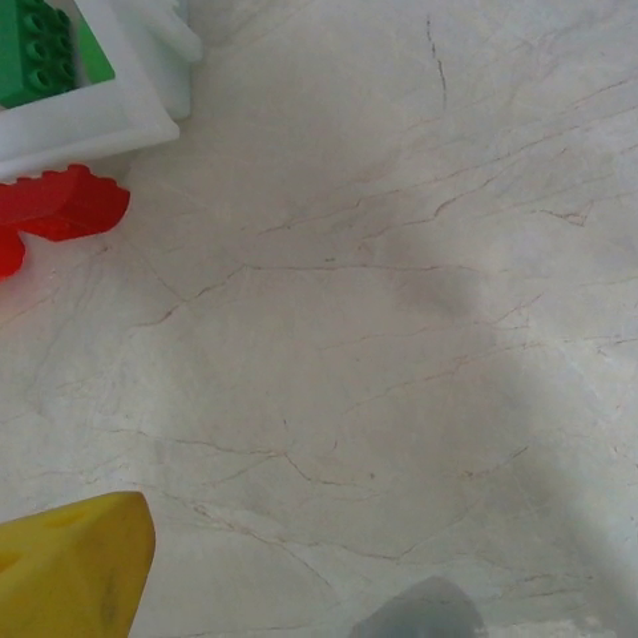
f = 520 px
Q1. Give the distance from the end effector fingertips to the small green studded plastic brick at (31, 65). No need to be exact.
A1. 0.29 m

